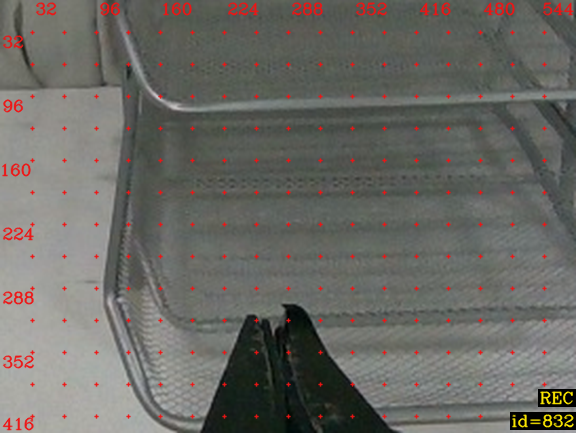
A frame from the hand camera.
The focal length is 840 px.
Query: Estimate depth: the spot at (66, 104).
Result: 0.682 m
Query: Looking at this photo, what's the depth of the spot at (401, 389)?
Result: 0.320 m
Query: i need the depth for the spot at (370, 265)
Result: 0.537 m
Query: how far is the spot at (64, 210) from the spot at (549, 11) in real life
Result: 0.340 m
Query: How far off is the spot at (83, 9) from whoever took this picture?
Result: 0.659 m
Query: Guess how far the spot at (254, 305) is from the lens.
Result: 0.502 m
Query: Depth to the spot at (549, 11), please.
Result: 0.541 m
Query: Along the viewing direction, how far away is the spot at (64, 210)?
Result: 0.568 m
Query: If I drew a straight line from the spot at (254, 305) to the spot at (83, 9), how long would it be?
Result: 0.307 m
